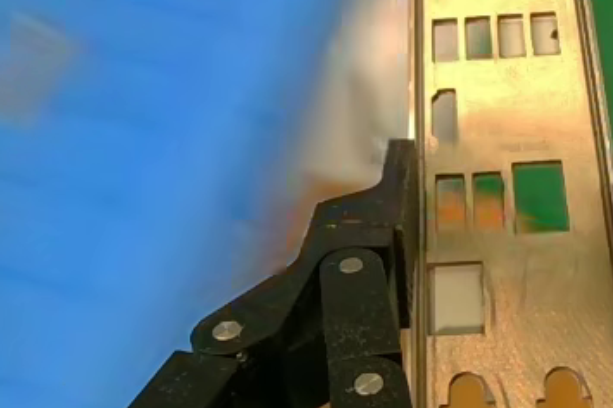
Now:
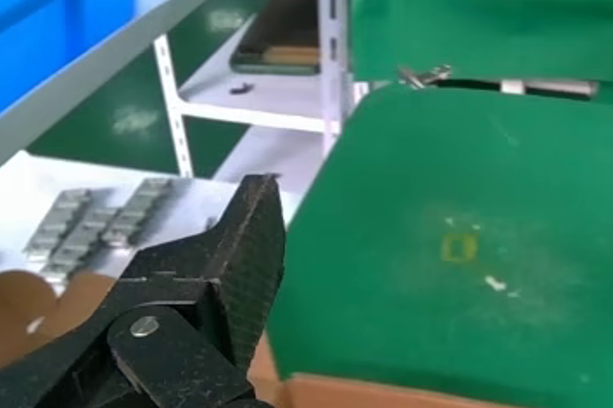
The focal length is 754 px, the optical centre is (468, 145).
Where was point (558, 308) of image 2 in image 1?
out of view
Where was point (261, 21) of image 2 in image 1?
out of view
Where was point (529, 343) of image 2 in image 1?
out of view
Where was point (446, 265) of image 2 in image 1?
out of view
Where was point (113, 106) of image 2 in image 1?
out of view
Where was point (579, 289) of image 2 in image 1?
out of view
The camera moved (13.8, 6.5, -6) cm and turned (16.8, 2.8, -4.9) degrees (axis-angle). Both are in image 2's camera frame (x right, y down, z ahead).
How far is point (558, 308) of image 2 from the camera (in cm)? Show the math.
Match in image 1: out of view, so can't triangulate
Depth by eye ≈ 63.7 cm
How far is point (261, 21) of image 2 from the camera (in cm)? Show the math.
Match in image 1: out of view, so can't triangulate
Depth by eye ≈ 207.9 cm
